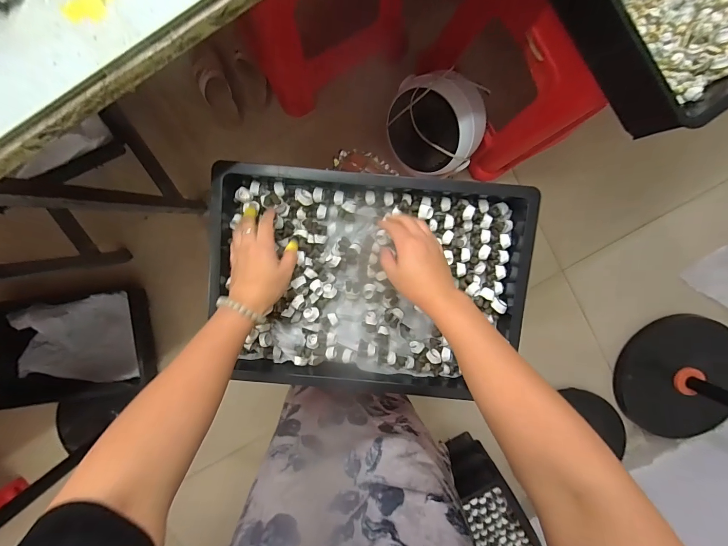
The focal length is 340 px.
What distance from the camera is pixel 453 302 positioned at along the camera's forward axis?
365mm

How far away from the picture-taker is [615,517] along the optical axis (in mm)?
224

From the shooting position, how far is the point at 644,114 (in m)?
0.48

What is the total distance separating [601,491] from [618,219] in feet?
3.91

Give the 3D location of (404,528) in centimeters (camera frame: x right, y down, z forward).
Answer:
(5.5, 34.9, 46.1)

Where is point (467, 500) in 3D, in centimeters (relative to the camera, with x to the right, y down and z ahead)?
(29.6, 65.1, 96.9)

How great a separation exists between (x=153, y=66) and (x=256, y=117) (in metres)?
0.80

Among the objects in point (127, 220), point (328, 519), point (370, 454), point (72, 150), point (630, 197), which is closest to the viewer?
point (328, 519)

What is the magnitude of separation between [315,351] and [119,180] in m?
0.91

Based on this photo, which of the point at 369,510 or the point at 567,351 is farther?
the point at 567,351

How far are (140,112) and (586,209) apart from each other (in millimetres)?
1404

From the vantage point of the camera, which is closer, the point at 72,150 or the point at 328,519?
the point at 328,519

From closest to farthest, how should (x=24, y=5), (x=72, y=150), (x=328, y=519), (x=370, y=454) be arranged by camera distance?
(x=24, y=5) → (x=328, y=519) → (x=370, y=454) → (x=72, y=150)

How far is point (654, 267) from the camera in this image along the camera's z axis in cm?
115.4

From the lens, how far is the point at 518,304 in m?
0.48

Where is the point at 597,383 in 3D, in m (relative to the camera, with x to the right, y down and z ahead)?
(0.784, 0.369, 1.133)

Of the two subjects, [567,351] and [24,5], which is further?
[567,351]

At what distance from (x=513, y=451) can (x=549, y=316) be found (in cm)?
95.5

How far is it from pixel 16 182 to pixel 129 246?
309 millimetres

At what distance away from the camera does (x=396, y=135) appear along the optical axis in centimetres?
84.6

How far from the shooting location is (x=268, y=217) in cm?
44.7

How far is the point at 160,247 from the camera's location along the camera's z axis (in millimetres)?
1130

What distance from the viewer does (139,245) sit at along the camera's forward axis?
1.09 metres
